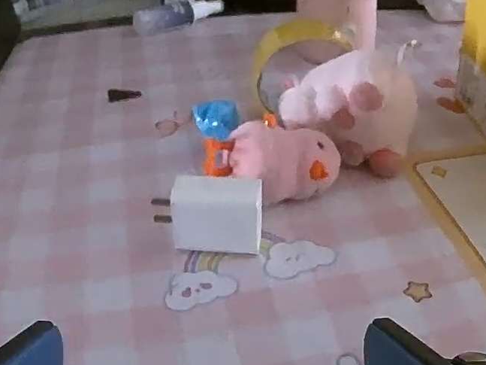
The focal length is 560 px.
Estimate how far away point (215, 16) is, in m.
0.708
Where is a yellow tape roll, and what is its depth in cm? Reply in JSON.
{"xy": [298, 31], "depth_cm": 43.1}
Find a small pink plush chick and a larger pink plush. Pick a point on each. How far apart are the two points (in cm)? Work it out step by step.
Small pink plush chick: at (298, 164), depth: about 35.9 cm
Larger pink plush: at (361, 95), depth: about 35.8 cm
Difference in the image plane: about 6.2 cm
Depth difference = 35.9 - 35.8 = 0.1 cm
Straight-line distance = sqrt(difference in the image plane^2 + depth difference^2) = sqrt(6.2^2 + 0.1^2) = 6.2 cm
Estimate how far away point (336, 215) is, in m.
0.366
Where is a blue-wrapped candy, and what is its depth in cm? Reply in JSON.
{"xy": [215, 120], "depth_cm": 40.6}
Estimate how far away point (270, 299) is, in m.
0.308
